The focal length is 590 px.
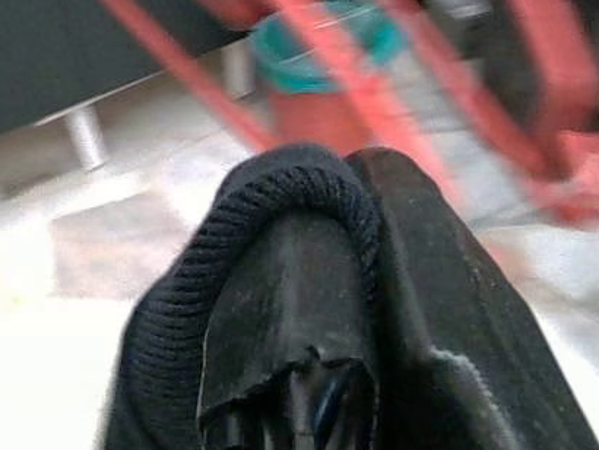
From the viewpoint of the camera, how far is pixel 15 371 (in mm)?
914

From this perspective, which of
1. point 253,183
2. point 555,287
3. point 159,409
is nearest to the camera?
point 253,183

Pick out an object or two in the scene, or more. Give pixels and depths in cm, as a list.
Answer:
- black garment (259, 209): 6.9 cm

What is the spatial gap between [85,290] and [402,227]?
103.5 centimetres

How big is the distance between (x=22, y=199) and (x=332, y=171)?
1241 mm

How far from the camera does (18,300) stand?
1003 millimetres

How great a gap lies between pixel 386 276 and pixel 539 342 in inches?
0.70

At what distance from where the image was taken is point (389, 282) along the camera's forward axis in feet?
0.222

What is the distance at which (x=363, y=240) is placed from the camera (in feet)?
0.232

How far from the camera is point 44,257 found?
1.069m

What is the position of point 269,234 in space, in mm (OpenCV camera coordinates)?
(-4, 1, 69)

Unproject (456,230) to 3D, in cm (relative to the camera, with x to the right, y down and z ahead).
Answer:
(2.0, 0.1, 7.7)

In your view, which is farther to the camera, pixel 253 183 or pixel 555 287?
pixel 555 287

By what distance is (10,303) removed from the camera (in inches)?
39.39

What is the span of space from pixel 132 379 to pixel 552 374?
0.059m

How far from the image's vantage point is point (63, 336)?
3.141 ft

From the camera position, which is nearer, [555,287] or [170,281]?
[170,281]

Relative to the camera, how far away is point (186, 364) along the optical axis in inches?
3.29
